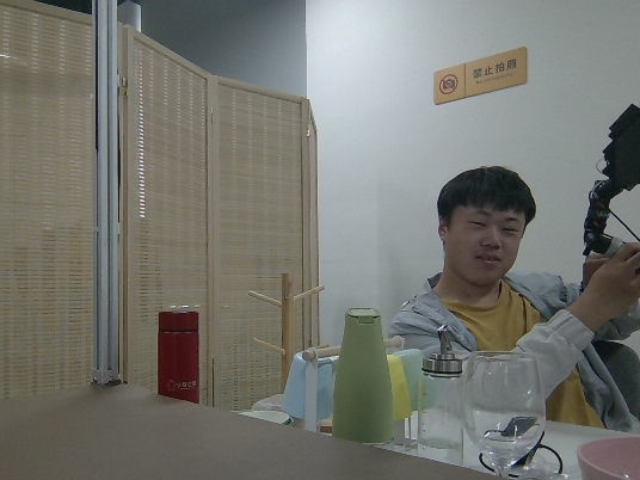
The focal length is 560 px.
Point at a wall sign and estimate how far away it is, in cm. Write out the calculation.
Pixel: (503, 71)
Edges: (433, 89), (526, 64)
Span in pixels = sqrt((526 - 433)^2 + (89 - 64)^2) = 96 px
True span: about 38.9 cm
Distance from the camera = focal length * true span / span in pixels = 560 * 38.9 / 96 = 226.9 cm
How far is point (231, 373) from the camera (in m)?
1.825
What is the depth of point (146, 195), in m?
1.536
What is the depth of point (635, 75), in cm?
198.4
